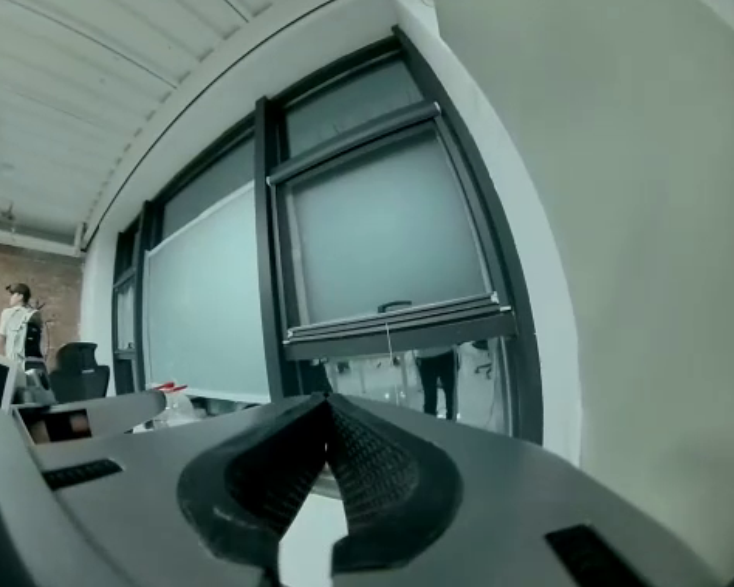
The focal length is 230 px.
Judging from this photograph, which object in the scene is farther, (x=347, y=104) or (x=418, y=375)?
(x=347, y=104)

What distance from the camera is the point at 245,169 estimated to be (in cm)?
127.3

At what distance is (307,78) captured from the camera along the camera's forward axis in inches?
41.64

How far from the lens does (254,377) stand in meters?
1.019

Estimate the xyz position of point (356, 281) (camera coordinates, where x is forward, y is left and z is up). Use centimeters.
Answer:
(92.9, 3.9, 4.9)

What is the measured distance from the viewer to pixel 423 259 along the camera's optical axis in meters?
0.854

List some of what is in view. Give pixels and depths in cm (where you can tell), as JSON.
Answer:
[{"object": "bar", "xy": [395, 322], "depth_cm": 80.2}, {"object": "person", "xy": [19, 326]}]

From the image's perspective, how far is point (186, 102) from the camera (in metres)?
0.971

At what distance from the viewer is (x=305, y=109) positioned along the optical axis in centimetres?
119.8

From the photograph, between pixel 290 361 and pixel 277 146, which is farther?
pixel 277 146

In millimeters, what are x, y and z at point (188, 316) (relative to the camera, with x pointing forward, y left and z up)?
(1249, 1154, -166)

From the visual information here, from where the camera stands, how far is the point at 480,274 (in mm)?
787

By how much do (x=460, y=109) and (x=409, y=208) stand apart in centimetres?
41.2

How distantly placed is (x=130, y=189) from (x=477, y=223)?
2.715 meters

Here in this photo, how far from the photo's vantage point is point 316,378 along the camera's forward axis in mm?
1000

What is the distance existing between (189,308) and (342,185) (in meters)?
1.234

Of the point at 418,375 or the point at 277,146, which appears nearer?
the point at 418,375

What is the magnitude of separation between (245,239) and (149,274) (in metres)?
1.328
